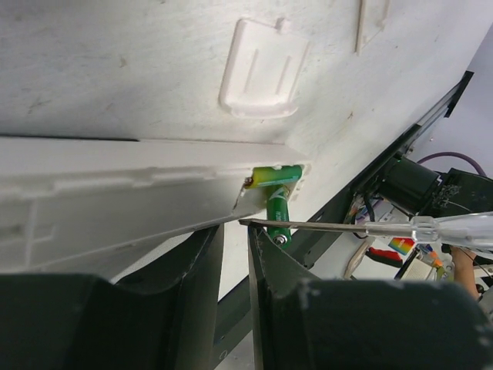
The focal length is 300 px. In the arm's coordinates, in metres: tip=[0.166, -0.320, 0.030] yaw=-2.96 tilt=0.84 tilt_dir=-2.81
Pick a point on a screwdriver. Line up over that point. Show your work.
Screwdriver: at (470, 230)
Going straight down, the gripper lands at: (213, 207)
Offset right in the picture ~ 0.027 m
Offset up in the picture ~ 0.040 m, after correcting for the viewing angle (in raw pixels, the point is below the landing spot)
Picture right, in the arm's axes = (cos(yaw), sin(yaw)) = (cos(-2.96), sin(-2.96)) = (-0.984, -0.181)
Picture up, in the arm's axes = (-sin(yaw), cos(yaw)) = (0.181, -0.984)
Move = offset right * picture right + offset up * picture up = 0.027 * (-0.984, -0.181) + 0.040 * (0.181, -0.984) = (-0.019, -0.044) m
New position = tip + move = (0.166, -0.320) + (-0.019, -0.044) = (0.147, -0.364) m
Length of the move = sqrt((-0.019)**2 + (-0.044)**2) = 0.048 m
Lined up before the move (within 0.02 m)? 0.048 >= 0.02, so no
